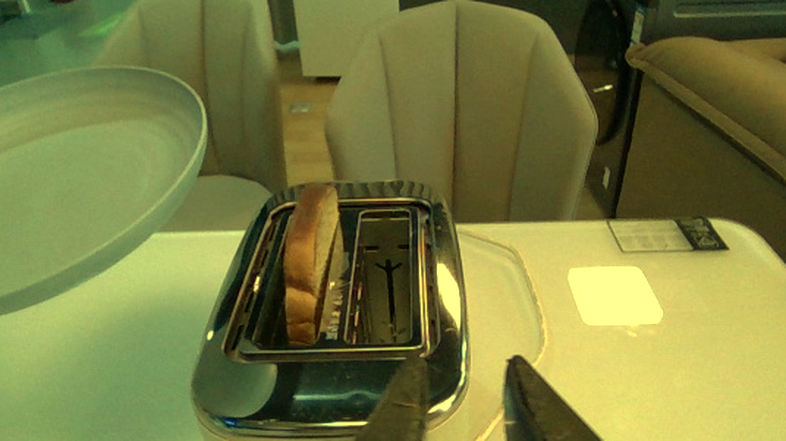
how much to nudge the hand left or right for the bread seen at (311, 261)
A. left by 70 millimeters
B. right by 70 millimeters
A

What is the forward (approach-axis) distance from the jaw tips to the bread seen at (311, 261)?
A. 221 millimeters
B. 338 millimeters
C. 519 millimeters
A

